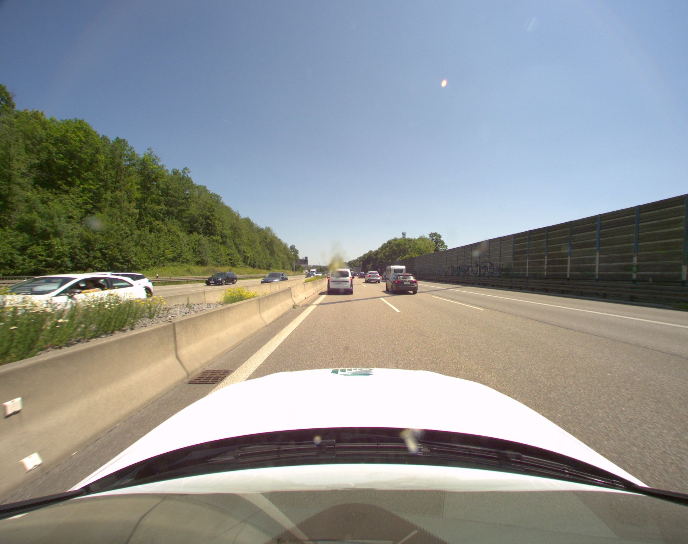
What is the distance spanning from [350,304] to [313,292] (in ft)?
18.7

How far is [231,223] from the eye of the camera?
244ft

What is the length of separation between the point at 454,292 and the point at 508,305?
732 cm

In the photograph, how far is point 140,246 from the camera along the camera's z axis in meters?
35.4

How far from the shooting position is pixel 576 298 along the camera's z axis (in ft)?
47.6

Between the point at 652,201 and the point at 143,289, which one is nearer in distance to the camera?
the point at 143,289

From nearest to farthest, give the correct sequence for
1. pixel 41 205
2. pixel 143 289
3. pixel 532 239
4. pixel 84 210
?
pixel 143 289, pixel 532 239, pixel 41 205, pixel 84 210

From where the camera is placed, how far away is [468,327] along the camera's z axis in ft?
22.4

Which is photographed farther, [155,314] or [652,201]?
[652,201]

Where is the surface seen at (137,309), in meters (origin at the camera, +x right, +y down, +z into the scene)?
(-3.27, 0.59, 3.98)

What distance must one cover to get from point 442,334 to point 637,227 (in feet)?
50.9

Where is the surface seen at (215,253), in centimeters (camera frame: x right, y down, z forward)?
(-2887, -361, 5572)

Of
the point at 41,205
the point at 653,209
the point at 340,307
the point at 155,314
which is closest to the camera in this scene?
the point at 155,314

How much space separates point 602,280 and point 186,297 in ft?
70.4

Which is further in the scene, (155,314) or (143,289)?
(143,289)

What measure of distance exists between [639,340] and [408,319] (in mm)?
5122

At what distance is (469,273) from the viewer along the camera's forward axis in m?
32.2

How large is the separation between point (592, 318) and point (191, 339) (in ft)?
36.1

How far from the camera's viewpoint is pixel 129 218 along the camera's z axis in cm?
3544

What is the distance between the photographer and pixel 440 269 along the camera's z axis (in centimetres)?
4243

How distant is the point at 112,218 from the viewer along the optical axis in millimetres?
34160

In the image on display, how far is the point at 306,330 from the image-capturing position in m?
6.80

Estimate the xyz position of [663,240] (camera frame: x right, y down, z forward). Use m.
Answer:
(15.27, -1.44, 12.51)
